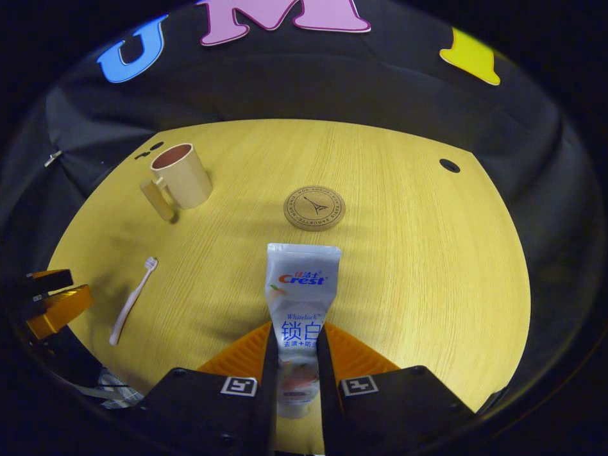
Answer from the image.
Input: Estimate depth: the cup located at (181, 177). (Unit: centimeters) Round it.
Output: 26 centimeters
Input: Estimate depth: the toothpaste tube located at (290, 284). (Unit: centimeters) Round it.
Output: 13 centimeters
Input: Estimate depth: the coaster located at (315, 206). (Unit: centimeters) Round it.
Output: 31 centimeters
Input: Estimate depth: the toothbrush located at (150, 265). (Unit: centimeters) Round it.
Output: 25 centimeters
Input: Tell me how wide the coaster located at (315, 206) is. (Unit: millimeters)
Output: 92 millimeters
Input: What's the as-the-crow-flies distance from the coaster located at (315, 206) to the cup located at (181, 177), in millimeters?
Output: 209 millimeters
